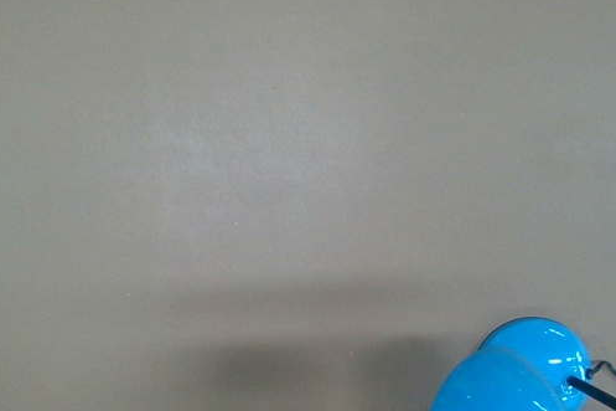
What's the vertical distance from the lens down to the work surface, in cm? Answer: approximately 55.2 centimetres
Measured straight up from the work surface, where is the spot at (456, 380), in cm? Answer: approximately 21.2 centimetres
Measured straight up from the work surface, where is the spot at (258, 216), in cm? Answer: approximately 0.0 centimetres
